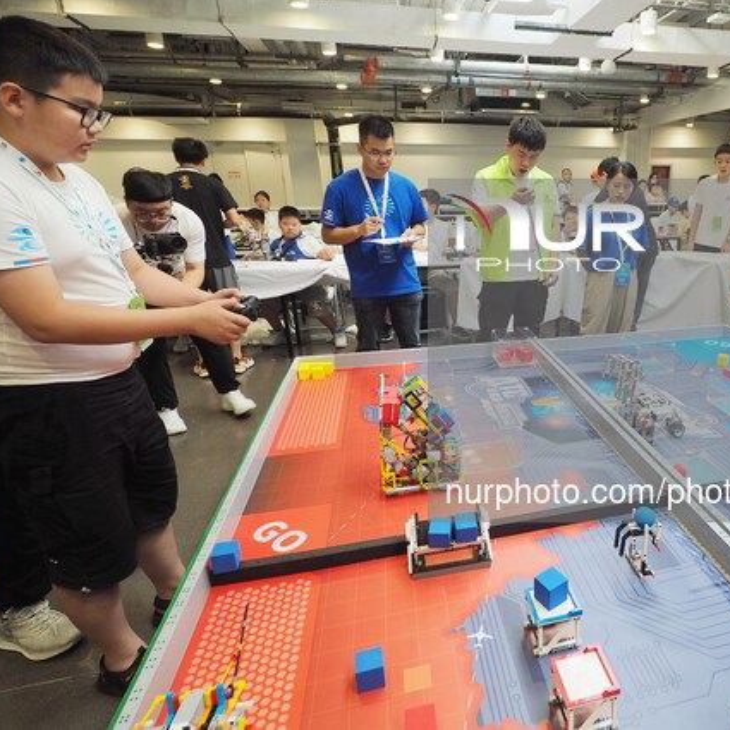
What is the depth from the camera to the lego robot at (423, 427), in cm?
113.5
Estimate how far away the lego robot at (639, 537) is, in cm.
86.6
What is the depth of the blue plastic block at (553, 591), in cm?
70.6
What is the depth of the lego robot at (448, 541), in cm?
90.1
